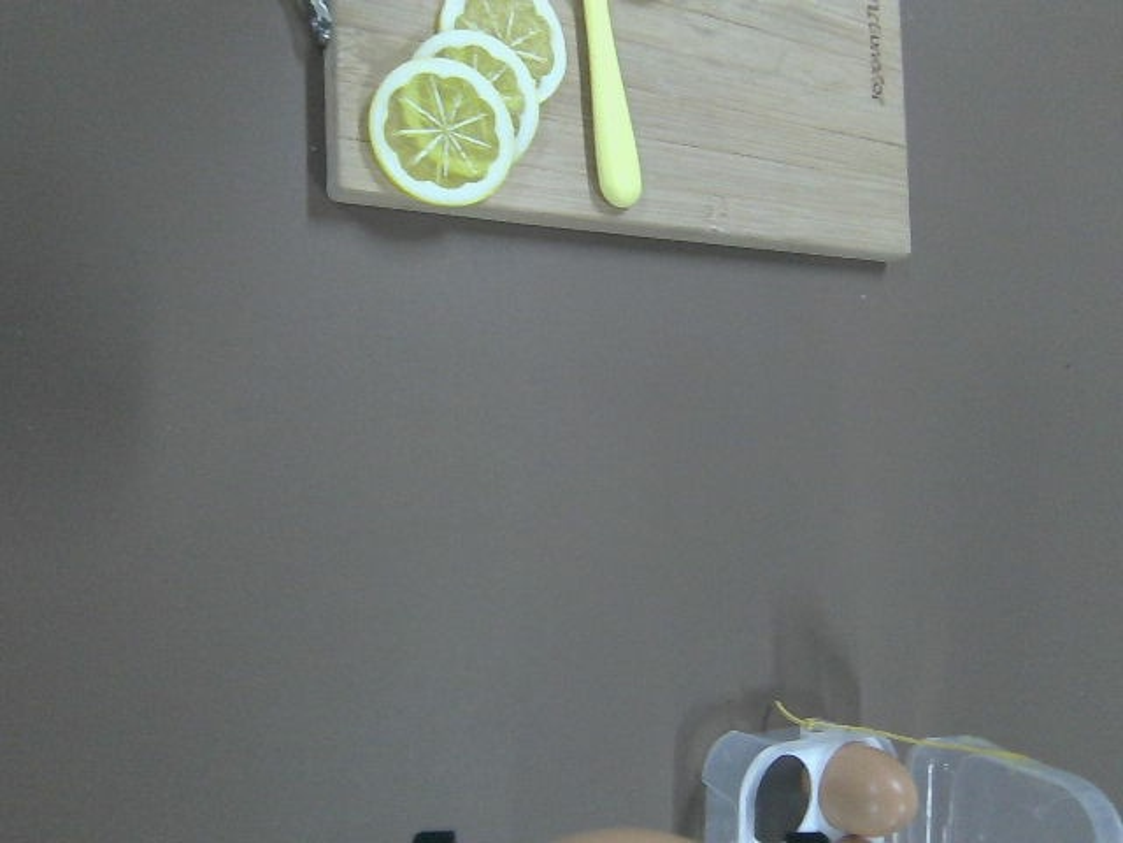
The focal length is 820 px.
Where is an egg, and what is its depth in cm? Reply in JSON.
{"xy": [867, 791], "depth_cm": 38.4}
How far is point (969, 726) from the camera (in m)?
0.500
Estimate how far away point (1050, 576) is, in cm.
54.9
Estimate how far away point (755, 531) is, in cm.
42.3
